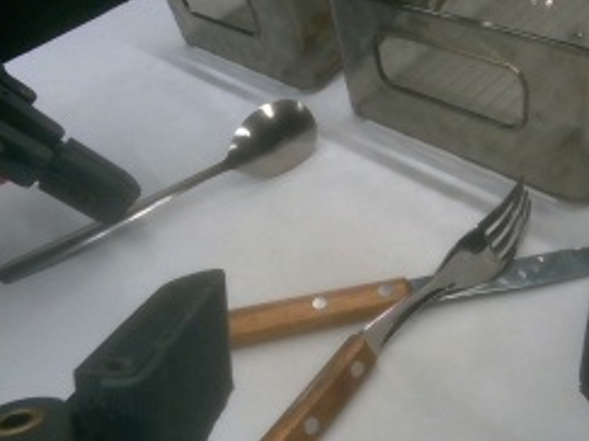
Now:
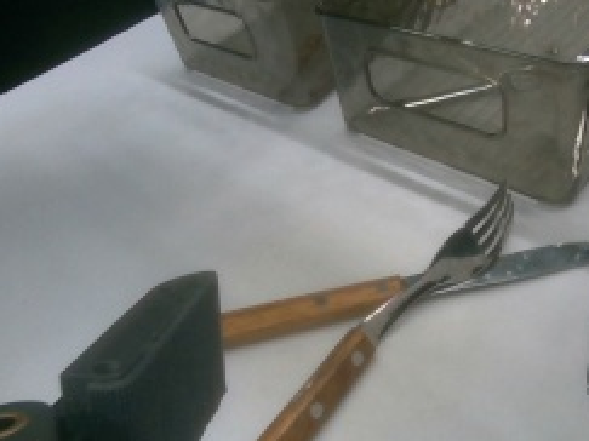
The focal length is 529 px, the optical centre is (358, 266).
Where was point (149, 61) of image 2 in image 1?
[147, 36]
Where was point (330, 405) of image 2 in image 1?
[327, 419]
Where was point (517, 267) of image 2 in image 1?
[532, 272]
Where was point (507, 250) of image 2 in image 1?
[522, 253]
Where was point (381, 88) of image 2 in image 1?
[391, 71]
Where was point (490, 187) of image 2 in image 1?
[506, 183]
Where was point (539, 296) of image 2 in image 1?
[555, 305]
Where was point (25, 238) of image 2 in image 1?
[13, 223]
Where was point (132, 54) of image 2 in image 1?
[130, 28]
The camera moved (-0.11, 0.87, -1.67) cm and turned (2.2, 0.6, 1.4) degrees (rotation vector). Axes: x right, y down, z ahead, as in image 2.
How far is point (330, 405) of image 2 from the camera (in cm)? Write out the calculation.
Same point in image 1: (327, 419)
Lens distortion: small
Corrected for the turn = (327, 419) rotated by (-2.2, -0.6, -1.4) degrees = (325, 442)
Shift in y = 442 − 405 = 37 px
Pixels from centre = 442 − 266 = 176 px
Depth = (focal length × move down − pixels from centre × move ahead) / shift = (529 × 0.87 − 176 × (-1.67)) / 37 = (460.23 − (-293.92)) / 37 = 754.15 / 37 = 20.4 cm
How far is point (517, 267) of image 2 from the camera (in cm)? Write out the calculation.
Same point in image 1: (532, 272)
Lens distortion: small
Corrected for the turn = (532, 272) rotated by (-2.2, -0.6, -1.4) degrees = (526, 288)
Shift in y = 288 − 267 = 21 px
Pixels from centre = 288 − 266 = 22 px
Depth = (focal length × move down − pixels from centre × move ahead) / shift = (529 × 0.87 − 22 × (-1.67)) / 21 = (460.23 − (-36.74)) / 21 = 496.97 / 21 = 23.7 cm
